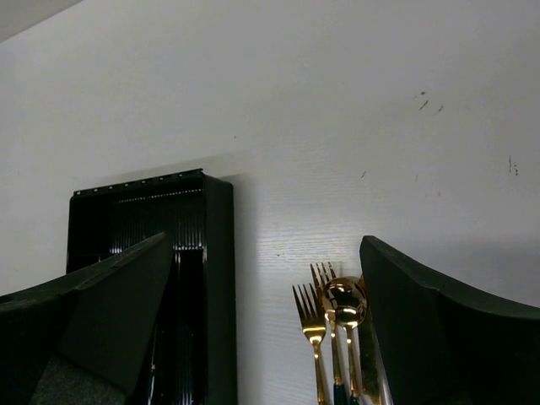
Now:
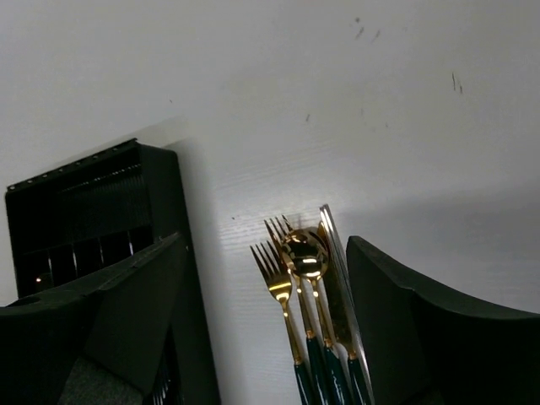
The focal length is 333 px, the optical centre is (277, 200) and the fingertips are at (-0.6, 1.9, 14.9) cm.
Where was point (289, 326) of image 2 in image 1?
[317, 368]
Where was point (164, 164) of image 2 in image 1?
[221, 194]
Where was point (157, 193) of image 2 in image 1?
[212, 222]
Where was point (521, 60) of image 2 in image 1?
out of view
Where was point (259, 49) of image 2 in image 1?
[325, 104]
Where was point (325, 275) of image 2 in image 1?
[360, 325]
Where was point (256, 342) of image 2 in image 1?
[284, 380]
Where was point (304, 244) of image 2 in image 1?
[347, 294]
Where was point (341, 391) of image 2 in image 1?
out of view
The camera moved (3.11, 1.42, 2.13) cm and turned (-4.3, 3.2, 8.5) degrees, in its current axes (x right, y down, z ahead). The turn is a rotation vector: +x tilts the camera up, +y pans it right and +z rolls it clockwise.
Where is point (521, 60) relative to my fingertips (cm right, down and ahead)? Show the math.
Match in image 1: out of view, so can't triangulate
Depth ≈ 23.1 cm
Right of the camera ≈ 17.2 cm
Down from the camera ≈ -9.9 cm
From the fingertips = (right, down, depth) - fingertips = (17.2, -9.9, 23.1) - (-0.6, 1.9, 14.9) = (17.8, -11.8, 8.2) cm
Between the fingers? no
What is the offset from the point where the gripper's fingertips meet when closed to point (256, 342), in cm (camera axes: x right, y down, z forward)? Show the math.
Match in image 1: (284, 380)
Lens distortion: small
Corrected for the turn = (284, 380) rotated by (4.3, -3.2, -8.5) degrees = (289, 347)
Disparity in x = 289 - 256 = 33 px
Pixels from centre = 289 - 277 = 12 px
Depth = (focal length * move right - pixels from centre * move ahead) / disparity = (333 * 3.11 - 12 * 2.13) / 33 = (1035.63 - 25.56) / 33 = 1010.07 / 33 = 30.6 cm
Right of the camera ≈ -1.9 cm
Down from the camera ≈ 13.3 cm
From the fingertips = (right, down, depth) - fingertips = (-1.9, 13.3, 30.6) - (-0.6, 1.9, 14.9) = (-1.3, 11.4, 15.7) cm
Between the fingers? no
